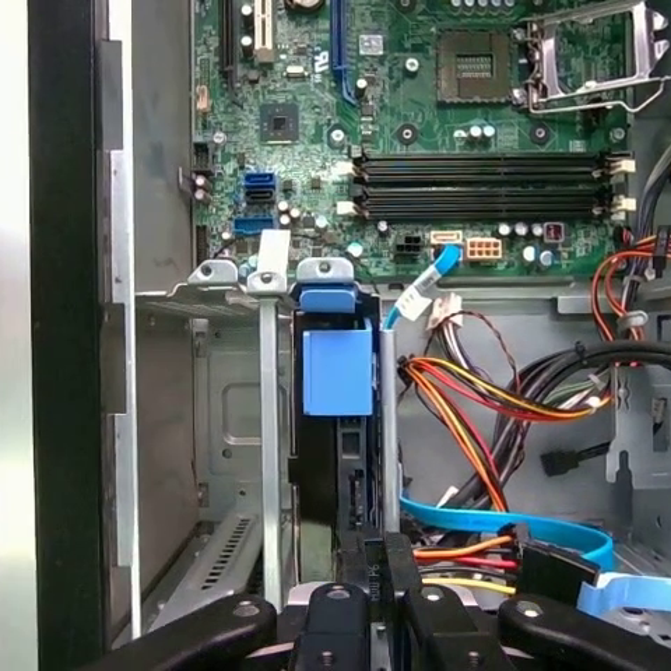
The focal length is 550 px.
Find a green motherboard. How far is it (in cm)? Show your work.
Pixel: (420, 77)
Opposite edges: (195, 139), (625, 139)
Size in pixels = 625 - 195 = 430 px
Real size ~ 24.3 cm
Depth = focal length * real size / size in pixels = 550 * 24.3 / 430 = 31.1 cm
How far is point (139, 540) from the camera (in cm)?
16.2
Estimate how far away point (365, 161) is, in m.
0.304
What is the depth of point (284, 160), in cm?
31.1
